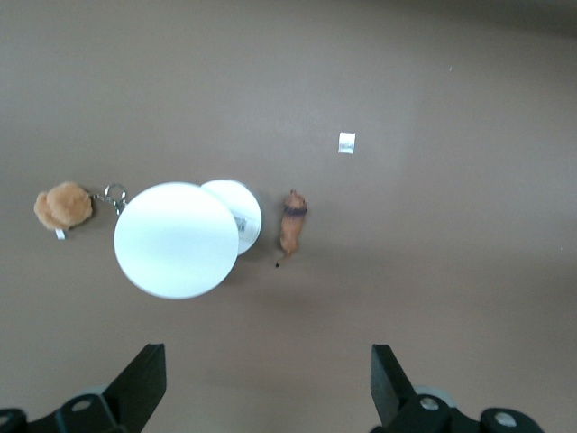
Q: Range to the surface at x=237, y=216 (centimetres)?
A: ~52.8 centimetres
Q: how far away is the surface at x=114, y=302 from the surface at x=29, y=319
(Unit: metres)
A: ~0.144 metres
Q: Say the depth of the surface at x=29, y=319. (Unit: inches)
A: ~22.3 inches
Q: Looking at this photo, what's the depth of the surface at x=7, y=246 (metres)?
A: ~0.550 metres
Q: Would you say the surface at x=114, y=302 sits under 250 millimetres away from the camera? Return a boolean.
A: false
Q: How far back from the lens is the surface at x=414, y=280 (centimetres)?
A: ~57.7 centimetres
